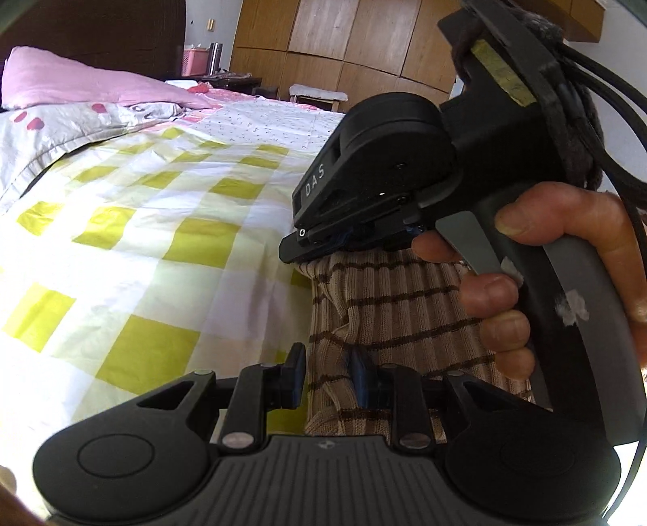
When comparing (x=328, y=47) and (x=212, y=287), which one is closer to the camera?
(x=212, y=287)

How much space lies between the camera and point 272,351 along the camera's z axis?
7.41 inches

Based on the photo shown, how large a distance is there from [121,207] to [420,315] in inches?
11.75

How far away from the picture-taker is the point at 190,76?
3.623 feet

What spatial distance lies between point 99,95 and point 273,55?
1.85 metres

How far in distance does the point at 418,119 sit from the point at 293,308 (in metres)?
0.16

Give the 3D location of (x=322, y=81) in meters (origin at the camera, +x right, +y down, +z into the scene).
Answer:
(-0.026, -1.479, 1.877)

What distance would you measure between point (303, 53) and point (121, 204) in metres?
2.19

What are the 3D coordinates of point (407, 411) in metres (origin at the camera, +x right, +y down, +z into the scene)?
(0.022, 0.034, 0.073)

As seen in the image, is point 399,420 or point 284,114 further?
point 284,114

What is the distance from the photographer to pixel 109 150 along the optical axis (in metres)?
0.37

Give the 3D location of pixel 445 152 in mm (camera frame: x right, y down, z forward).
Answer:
(40, -43, 89)

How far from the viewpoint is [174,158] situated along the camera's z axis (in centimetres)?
39.5

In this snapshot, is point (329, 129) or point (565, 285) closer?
point (565, 285)

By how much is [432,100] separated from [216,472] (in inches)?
98.11

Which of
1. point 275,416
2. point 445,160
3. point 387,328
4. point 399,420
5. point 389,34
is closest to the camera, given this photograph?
point 399,420

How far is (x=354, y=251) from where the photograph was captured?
8.12 inches

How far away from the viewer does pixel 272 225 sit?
273mm

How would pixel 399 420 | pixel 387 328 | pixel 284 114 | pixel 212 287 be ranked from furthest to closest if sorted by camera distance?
1. pixel 284 114
2. pixel 212 287
3. pixel 387 328
4. pixel 399 420

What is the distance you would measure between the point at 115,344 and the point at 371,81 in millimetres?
2323

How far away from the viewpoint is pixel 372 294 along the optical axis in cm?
19.4

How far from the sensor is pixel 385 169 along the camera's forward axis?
10.0 centimetres

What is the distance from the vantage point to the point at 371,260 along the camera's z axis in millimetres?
210
